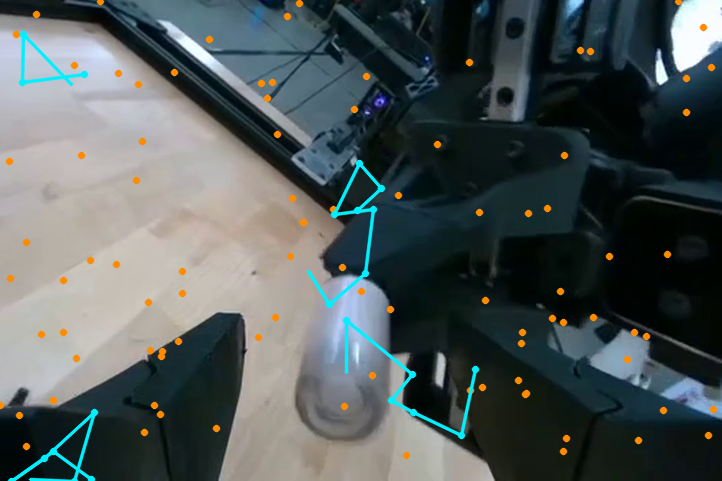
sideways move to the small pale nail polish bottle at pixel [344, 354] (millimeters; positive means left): +2
